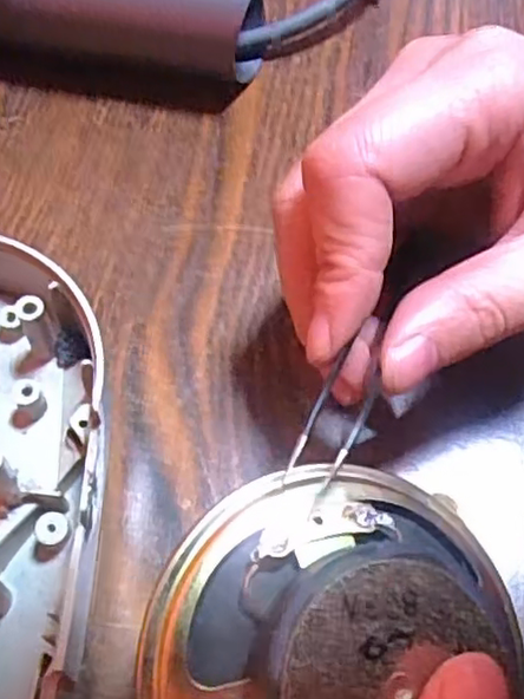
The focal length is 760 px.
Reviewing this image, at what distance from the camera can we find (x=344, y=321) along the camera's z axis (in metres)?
0.15

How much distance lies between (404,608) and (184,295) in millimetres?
116

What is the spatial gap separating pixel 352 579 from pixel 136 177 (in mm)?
155

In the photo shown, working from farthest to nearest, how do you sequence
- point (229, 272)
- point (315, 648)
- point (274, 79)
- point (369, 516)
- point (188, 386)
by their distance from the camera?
point (274, 79), point (229, 272), point (188, 386), point (369, 516), point (315, 648)

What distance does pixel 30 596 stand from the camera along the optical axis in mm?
160

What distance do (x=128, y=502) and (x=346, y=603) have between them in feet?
0.25

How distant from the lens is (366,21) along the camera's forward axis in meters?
0.27

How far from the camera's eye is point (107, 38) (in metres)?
0.24

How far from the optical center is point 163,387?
7.86 inches

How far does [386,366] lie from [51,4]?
0.557 ft

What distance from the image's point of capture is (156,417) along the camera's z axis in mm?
196

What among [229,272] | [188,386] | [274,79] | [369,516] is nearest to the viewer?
[369,516]

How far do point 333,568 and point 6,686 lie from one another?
2.99 inches

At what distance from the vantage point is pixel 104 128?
0.810 ft

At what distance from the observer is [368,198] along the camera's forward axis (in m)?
0.14

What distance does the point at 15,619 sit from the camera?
15.9 cm

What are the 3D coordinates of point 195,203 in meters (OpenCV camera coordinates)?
(-0.021, -0.045, 0.232)

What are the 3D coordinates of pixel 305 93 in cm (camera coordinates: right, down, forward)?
(1.4, -8.6, 25.5)

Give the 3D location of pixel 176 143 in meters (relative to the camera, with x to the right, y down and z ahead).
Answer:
(-0.028, -0.067, 0.245)

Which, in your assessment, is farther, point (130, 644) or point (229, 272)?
point (229, 272)

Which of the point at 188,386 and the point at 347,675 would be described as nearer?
the point at 347,675

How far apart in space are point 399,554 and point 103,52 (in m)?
0.19

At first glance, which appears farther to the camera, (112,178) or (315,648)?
(112,178)
